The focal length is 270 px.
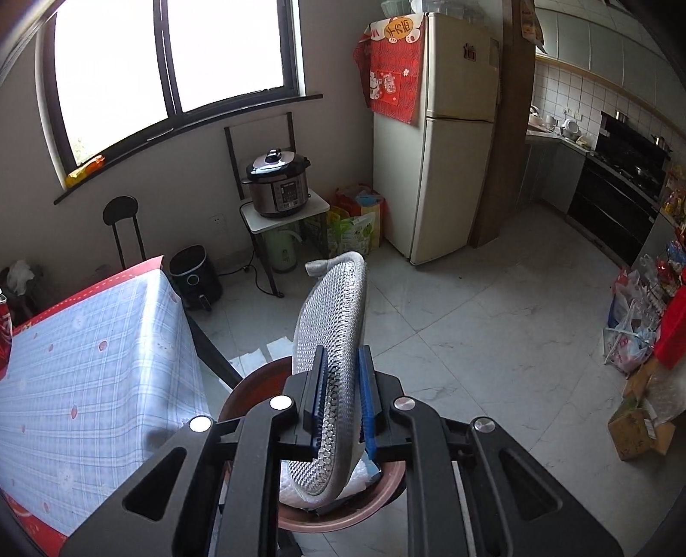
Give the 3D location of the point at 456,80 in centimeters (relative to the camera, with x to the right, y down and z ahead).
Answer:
(47.8, -83.9, 80.3)

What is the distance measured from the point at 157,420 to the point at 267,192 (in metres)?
0.975

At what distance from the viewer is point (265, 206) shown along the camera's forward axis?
1.103 meters

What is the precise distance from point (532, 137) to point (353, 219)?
1499 millimetres

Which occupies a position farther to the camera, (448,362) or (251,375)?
(448,362)

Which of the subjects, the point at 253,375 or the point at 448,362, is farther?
the point at 448,362

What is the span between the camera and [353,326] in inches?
4.92

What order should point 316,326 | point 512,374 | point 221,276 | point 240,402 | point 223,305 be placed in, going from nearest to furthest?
1. point 316,326
2. point 240,402
3. point 512,374
4. point 223,305
5. point 221,276

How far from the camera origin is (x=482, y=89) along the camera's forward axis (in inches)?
34.23

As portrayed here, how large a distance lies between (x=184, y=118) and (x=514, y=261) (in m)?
2.162

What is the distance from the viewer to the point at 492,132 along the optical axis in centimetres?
107.5

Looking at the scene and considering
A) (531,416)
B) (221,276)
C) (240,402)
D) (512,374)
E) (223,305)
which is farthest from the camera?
(221,276)

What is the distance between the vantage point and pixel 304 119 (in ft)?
4.038

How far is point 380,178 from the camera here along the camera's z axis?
1.444 meters

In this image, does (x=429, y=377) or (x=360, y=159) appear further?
(x=360, y=159)

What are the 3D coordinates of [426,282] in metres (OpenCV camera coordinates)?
(0.460, 0.022, 1.408)

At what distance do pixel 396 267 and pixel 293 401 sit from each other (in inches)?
57.75

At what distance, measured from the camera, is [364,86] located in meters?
1.155

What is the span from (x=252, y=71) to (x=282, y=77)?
185 millimetres

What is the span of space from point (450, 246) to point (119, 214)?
1.802m

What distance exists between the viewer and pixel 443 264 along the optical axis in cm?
150.6

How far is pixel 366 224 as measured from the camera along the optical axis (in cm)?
145.0

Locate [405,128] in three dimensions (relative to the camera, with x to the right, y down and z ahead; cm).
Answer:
(29.1, -70.4, 107.4)
